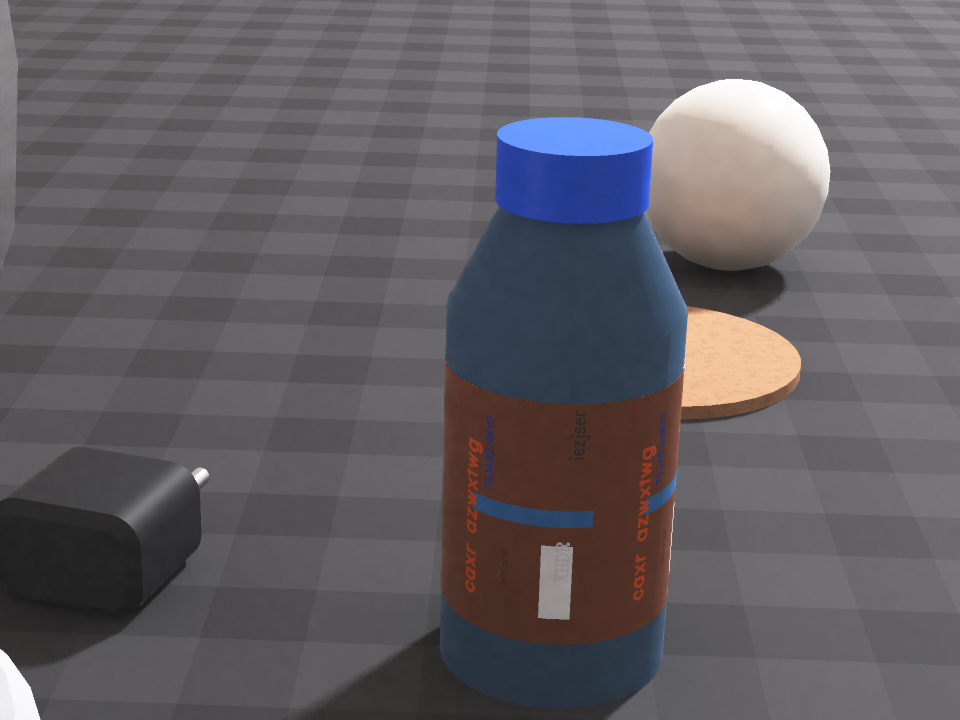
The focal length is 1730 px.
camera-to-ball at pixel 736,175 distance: 57.7 cm
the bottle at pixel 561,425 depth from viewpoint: 32.9 cm
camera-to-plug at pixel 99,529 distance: 37.3 cm
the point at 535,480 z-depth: 33.4 cm
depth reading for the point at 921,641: 38.1 cm
